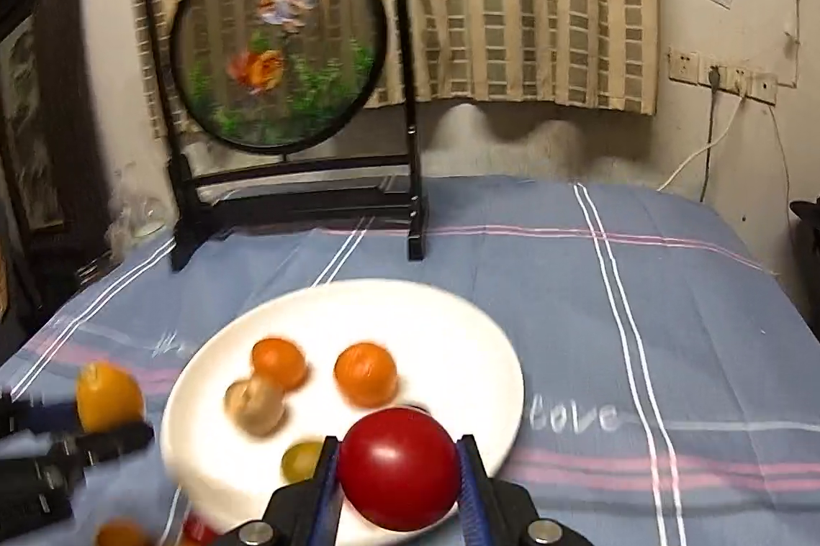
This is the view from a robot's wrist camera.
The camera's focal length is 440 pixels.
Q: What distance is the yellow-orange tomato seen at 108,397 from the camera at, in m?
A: 0.171 meters
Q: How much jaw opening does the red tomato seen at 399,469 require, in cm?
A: 3.0 centimeters
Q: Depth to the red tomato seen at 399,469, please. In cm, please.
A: 9.9 centimeters
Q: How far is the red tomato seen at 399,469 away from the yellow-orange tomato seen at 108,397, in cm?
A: 15.3 centimeters
